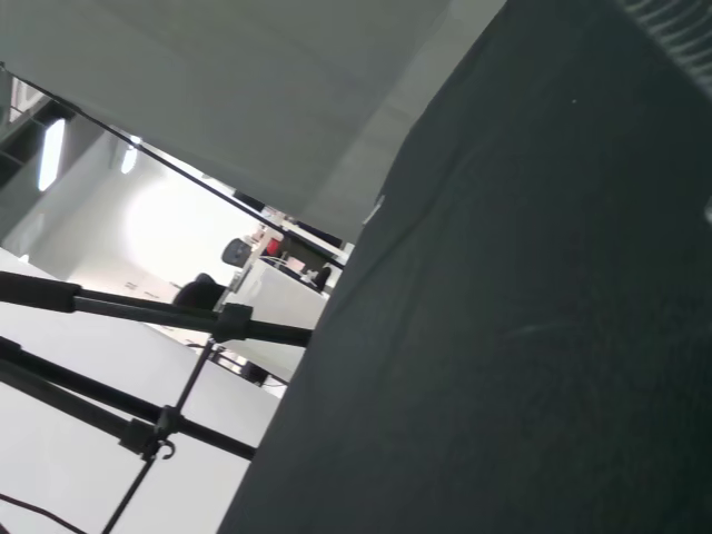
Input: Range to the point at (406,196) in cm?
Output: 61.5
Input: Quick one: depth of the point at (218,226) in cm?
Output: 756.6
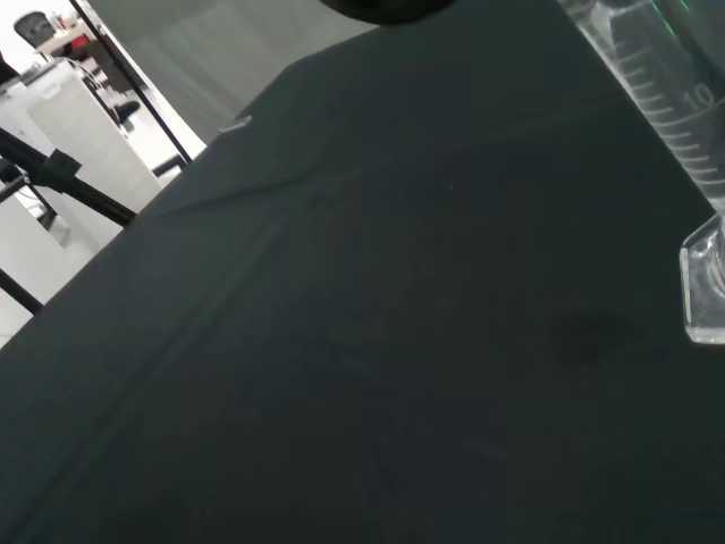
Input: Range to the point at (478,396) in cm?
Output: 27.8
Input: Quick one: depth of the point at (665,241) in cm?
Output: 29.5
